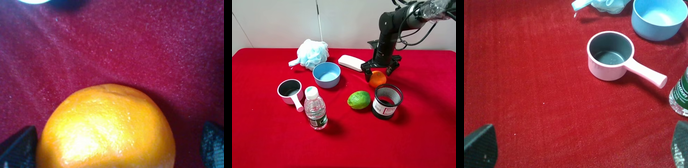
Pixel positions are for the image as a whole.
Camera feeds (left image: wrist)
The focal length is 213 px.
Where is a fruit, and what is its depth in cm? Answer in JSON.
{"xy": [106, 129], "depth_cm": 9.5}
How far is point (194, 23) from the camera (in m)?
0.13
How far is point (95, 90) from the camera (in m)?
0.11
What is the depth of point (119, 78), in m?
0.14
